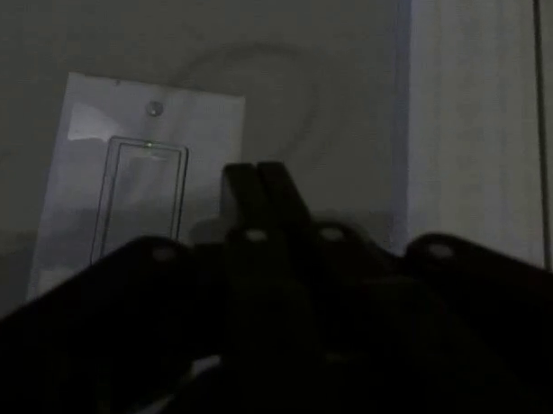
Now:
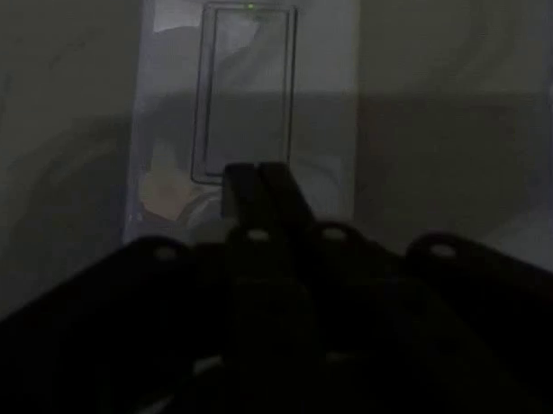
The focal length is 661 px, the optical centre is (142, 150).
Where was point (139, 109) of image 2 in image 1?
[45, 220]
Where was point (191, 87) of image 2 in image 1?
[93, 207]
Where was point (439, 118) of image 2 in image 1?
hidden
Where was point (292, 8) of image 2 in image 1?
[184, 148]
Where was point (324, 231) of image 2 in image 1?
on the gripper
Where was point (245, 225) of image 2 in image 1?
on the gripper
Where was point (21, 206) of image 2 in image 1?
out of view
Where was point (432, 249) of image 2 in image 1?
on the gripper
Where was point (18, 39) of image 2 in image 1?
out of view
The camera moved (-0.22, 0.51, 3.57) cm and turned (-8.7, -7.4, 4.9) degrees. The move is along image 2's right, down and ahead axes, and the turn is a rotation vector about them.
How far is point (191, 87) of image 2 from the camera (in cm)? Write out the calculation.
Match in image 1: (93, 207)
Lens distortion: small
Corrected for the turn = (93, 207) rotated by (8.7, 7.4, -4.9) degrees = (179, 107)
Parallax in y = 107 - 87 = 20 px
Pixels from centre = 107 - 150 = -43 px
Depth = (focal length * move down - pixels from centre * move ahead) / parallax = (661 * 0.51 - (-43) * 3.57) / 20 = (337.11 - (-153.51)) / 20 = 490.62 / 20 = 24.5 cm
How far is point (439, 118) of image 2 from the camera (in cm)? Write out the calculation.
Match in image 1: hidden, so can't triangulate
Estimated depth ≈ 23.2 cm
